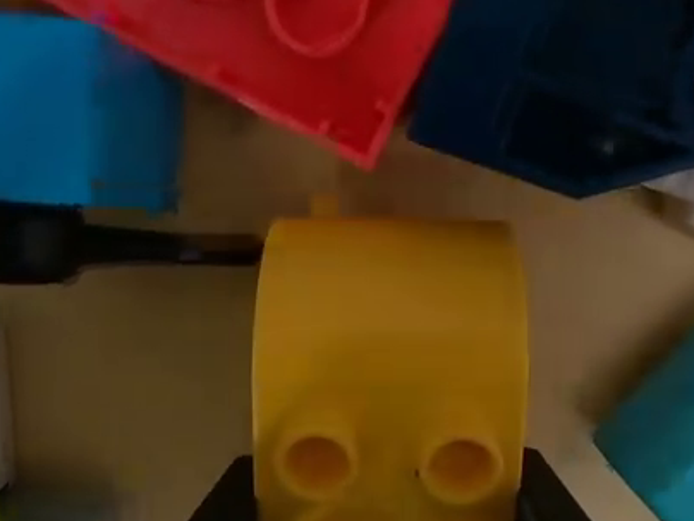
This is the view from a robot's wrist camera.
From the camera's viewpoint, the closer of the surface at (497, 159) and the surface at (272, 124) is the surface at (497, 159).
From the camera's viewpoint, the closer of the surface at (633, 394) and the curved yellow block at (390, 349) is the curved yellow block at (390, 349).
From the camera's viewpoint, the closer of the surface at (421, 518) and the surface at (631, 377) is the surface at (421, 518).
